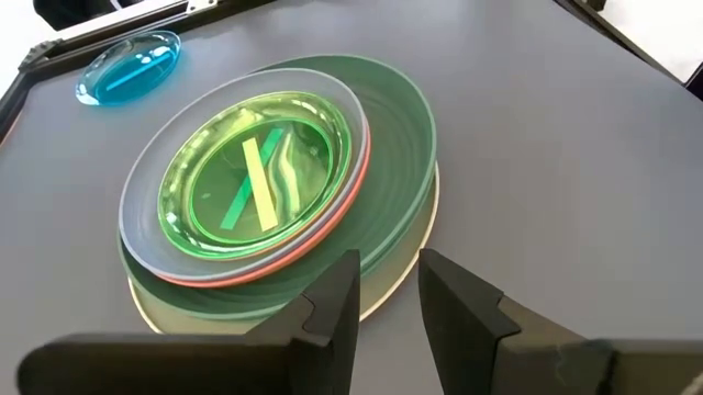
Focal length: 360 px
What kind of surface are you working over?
It's a plain, smooth grey surface, like a tabletop.
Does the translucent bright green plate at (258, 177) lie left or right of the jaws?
left
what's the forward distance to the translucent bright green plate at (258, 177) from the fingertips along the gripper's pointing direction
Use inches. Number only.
6.9
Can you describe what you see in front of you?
I see a stack of plates in different colours and sizes, with a see-through bright green one on top holding a yellow strip and a green strip. A small see-through blue dish sits apart from the stack, towards the upper left. My dark gripper fingers are at the bottom of the view.
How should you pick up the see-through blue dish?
Gently, by its rim, keeping it level.
